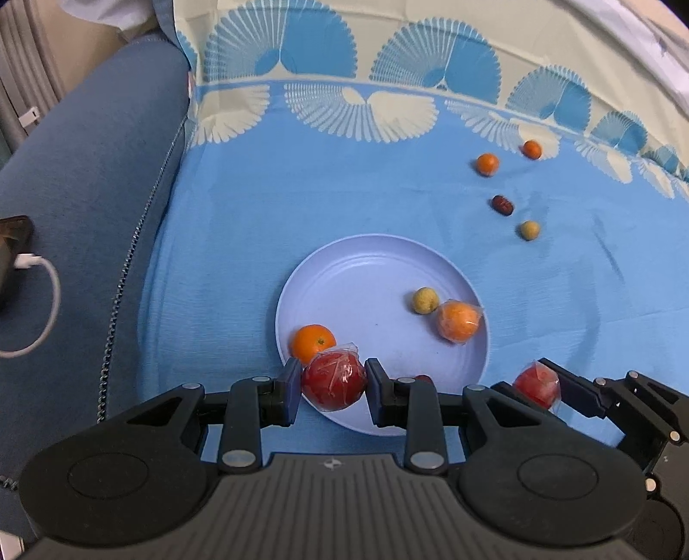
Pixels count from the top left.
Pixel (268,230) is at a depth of 353 millimetres.
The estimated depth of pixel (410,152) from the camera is 440 millimetres.
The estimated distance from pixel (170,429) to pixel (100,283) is 231 millimetres.
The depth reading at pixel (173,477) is 49 millimetres.
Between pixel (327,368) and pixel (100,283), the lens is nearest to pixel (327,368).
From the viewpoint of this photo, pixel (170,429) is 66 millimetres away.
